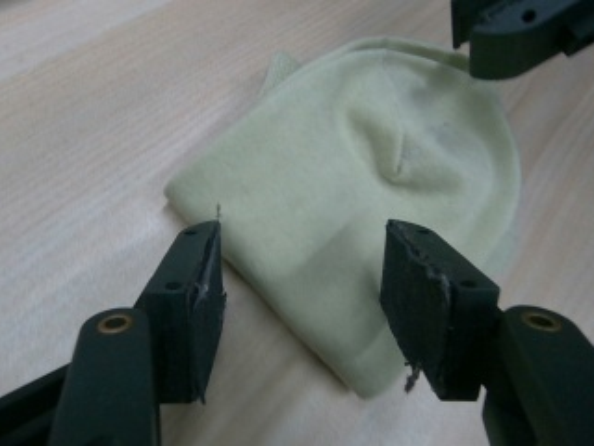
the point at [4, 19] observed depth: 12 centimetres
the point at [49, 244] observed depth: 10 centimetres
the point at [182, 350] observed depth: 6 centimetres
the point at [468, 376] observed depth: 7 centimetres
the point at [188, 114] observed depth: 13 centimetres
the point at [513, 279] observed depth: 14 centimetres
